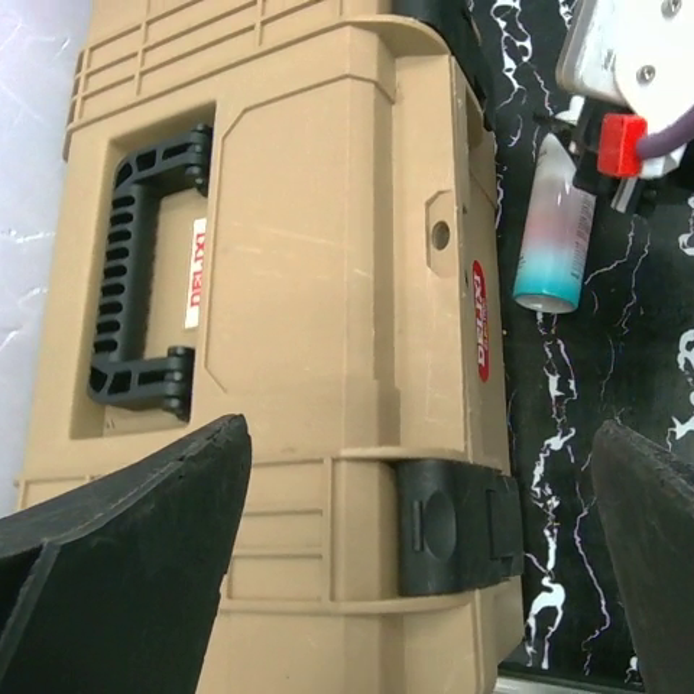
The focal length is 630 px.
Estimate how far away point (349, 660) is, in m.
0.22
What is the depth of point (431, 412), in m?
0.26
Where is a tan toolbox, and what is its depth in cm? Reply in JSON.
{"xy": [279, 300], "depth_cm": 26.7}
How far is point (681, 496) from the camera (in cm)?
9.7
